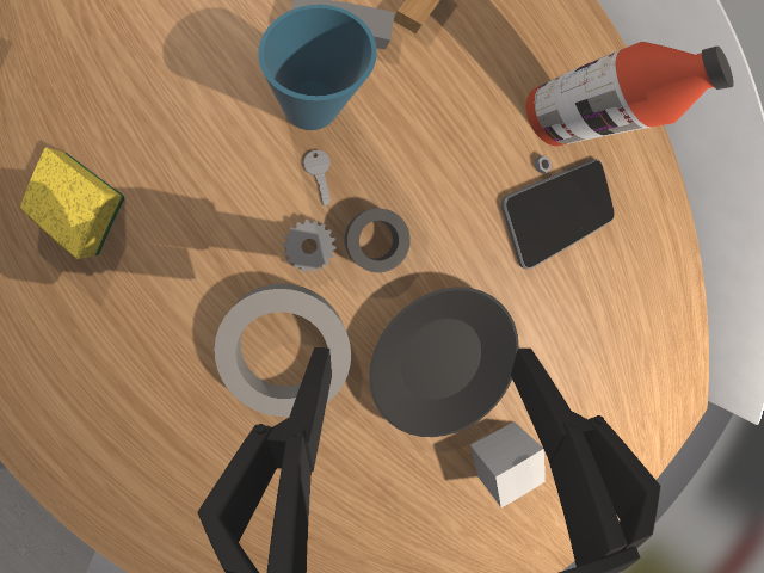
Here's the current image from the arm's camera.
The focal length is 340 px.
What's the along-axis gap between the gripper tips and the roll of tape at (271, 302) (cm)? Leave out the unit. 7
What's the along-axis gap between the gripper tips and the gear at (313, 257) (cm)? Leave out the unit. 10
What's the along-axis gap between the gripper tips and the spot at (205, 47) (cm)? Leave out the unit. 13
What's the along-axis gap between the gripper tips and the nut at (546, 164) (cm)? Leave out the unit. 18
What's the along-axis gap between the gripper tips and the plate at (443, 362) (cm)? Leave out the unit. 11
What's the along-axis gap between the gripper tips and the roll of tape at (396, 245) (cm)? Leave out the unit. 11
